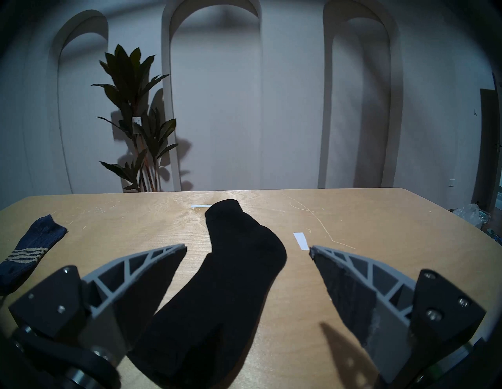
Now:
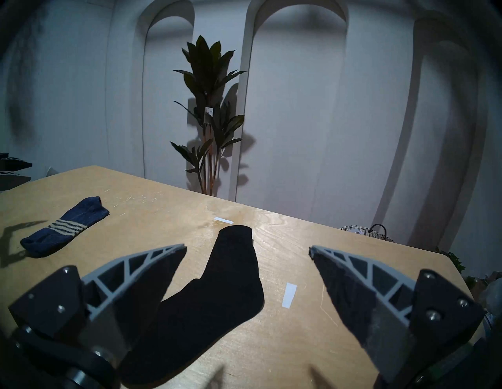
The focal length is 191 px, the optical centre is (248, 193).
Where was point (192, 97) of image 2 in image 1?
[116, 110]
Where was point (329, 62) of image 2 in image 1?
[247, 56]
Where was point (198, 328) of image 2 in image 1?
[241, 293]
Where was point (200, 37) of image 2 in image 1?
[118, 46]
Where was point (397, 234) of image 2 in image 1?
hidden
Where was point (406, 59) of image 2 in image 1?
[318, 43]
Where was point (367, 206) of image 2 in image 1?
[309, 181]
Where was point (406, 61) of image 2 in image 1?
[319, 44]
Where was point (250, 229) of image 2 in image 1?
[236, 201]
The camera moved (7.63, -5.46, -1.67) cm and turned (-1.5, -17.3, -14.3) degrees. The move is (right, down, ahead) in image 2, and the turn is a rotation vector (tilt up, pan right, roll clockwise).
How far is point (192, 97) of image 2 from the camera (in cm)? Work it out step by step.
In image 1: (116, 110)
Lens distortion: too large to triangulate
Depth by eye ≈ 167.7 cm
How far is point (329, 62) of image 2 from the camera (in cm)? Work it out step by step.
In image 1: (247, 56)
Lens distortion: too large to triangulate
Depth by eye ≈ 141.0 cm
